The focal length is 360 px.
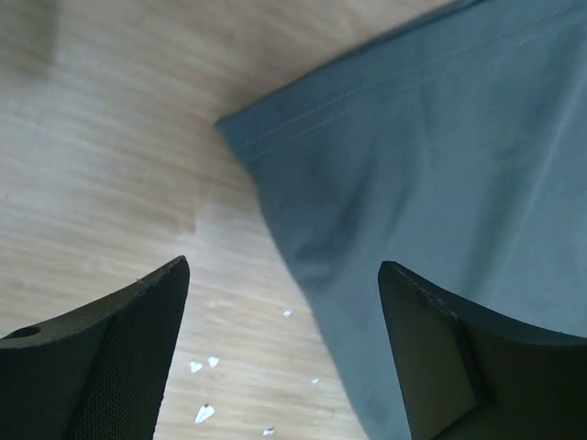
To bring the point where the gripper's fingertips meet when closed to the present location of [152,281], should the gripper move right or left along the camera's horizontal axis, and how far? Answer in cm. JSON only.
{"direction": "left", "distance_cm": 4.1}

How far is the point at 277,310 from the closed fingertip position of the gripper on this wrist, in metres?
0.052

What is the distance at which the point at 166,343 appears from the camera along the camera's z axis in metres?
0.121

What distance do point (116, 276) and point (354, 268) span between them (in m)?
0.116

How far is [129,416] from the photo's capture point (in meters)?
0.093

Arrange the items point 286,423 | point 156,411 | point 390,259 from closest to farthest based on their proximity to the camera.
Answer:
1. point 156,411
2. point 390,259
3. point 286,423

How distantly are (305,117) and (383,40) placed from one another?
42 millimetres

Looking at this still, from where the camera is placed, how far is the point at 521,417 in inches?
2.51

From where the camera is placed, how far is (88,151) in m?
0.141

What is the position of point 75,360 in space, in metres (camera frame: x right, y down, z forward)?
(-0.043, 0.027, 0.069)

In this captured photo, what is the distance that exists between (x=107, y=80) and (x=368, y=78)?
0.100 metres

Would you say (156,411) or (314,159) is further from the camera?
(314,159)

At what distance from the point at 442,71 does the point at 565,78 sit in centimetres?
6.0

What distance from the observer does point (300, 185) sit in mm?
161

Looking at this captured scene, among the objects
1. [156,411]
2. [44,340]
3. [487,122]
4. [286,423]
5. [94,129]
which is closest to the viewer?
[44,340]

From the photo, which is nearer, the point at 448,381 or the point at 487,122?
the point at 448,381

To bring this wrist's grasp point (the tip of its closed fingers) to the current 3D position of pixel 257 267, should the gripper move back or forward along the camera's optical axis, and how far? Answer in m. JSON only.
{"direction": "forward", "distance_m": 0.028}

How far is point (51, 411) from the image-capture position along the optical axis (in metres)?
0.064

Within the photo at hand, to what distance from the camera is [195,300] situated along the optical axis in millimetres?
180

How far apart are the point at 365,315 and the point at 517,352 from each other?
145mm

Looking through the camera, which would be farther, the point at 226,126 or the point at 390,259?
the point at 390,259

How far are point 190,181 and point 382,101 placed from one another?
87 millimetres

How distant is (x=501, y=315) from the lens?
0.289 feet

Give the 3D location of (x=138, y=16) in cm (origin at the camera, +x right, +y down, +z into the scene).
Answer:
(-5.4, -7.2, 12.4)

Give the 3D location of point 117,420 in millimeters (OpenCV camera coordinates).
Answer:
(-43, 48, 87)

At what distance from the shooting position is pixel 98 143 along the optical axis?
0.460 ft

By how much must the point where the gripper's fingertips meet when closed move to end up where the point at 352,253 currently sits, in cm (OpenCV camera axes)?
(3.3, -0.2, 3.3)
